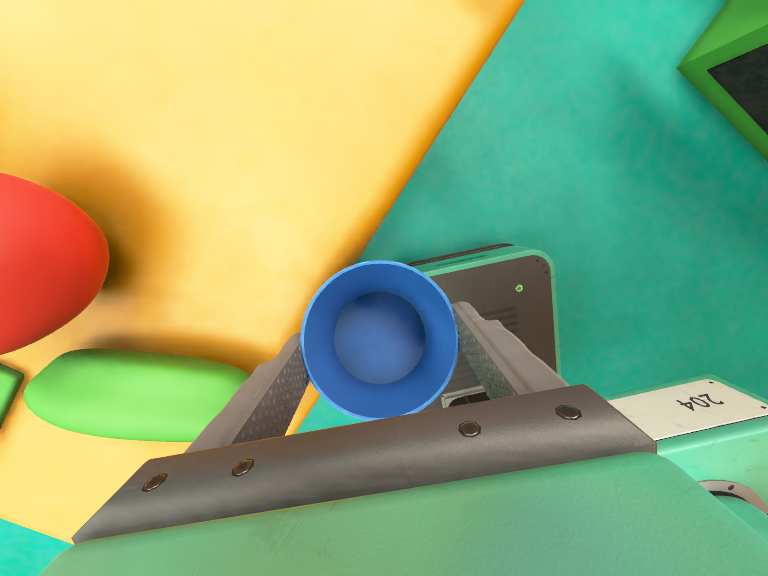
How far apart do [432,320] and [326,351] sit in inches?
3.15

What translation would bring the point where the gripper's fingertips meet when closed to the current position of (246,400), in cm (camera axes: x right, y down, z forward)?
(-5.2, 1.4, -6.9)

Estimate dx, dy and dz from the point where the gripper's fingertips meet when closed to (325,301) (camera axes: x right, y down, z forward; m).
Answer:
(-0.036, -0.021, 0.005)

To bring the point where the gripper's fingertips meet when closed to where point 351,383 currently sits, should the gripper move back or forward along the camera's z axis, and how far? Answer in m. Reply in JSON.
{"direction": "forward", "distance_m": 0.032}

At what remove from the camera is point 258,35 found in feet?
0.563

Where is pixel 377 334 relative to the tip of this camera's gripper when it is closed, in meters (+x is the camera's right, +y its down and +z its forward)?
(-0.004, 0.009, 0.063)

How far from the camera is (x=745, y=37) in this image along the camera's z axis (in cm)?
75.4

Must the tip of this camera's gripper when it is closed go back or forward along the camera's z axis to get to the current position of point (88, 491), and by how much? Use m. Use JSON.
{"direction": "forward", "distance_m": 0.051}

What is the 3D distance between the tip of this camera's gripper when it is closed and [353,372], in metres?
0.074

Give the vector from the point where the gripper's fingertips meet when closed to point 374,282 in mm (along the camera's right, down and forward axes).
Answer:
(-6, -34, 35)

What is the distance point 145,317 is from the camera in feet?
0.674

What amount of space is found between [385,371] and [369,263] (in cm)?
10.9

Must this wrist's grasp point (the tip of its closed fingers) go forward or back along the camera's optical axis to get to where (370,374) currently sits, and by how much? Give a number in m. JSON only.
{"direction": "forward", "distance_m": 0.058}

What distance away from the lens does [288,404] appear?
0.135 m

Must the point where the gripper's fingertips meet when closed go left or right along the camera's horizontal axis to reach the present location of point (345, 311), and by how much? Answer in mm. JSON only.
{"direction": "left", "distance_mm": 31}

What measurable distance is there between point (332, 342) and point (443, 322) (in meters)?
0.096

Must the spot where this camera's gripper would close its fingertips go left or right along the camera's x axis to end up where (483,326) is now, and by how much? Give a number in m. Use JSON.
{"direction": "right", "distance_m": 0.047}

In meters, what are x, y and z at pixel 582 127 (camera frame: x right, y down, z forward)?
(0.633, -0.512, 0.938)

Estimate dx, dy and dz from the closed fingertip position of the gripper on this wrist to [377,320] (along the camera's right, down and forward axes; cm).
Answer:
(-0.4, -0.2, 6.5)

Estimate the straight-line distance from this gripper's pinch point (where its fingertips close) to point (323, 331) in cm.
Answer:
4.9
